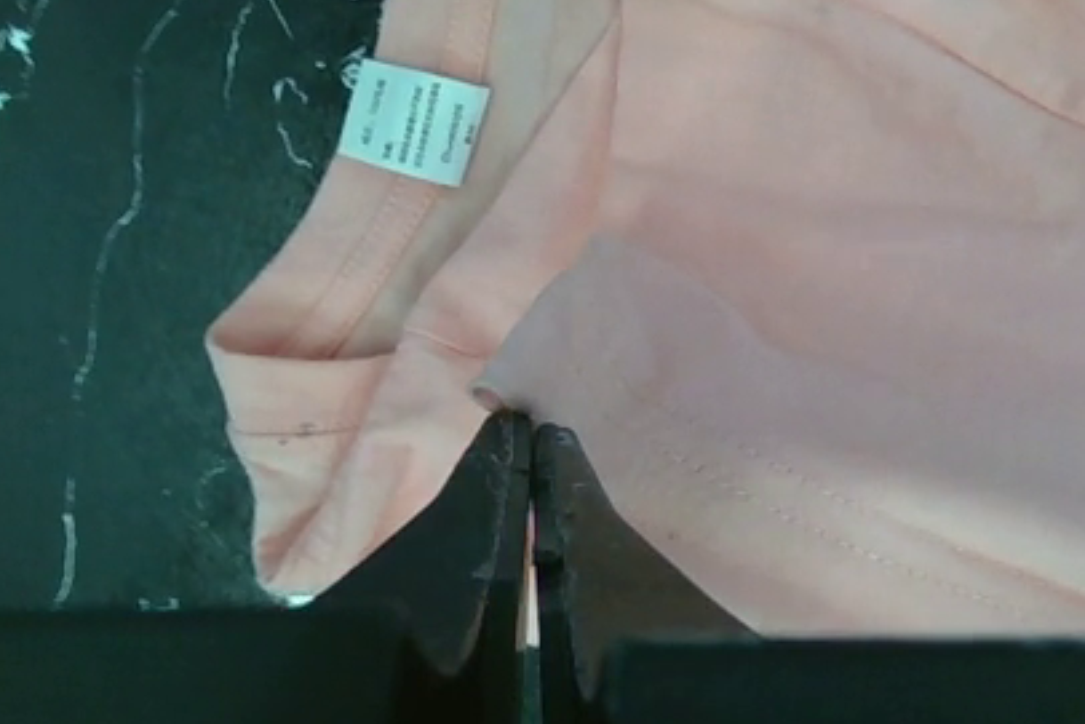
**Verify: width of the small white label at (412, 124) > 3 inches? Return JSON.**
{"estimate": false}

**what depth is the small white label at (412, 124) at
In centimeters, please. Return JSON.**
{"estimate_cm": 24.9}

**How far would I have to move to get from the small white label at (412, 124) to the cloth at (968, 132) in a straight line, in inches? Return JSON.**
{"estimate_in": 5.0}

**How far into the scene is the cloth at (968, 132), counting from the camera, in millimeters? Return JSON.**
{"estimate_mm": 233}

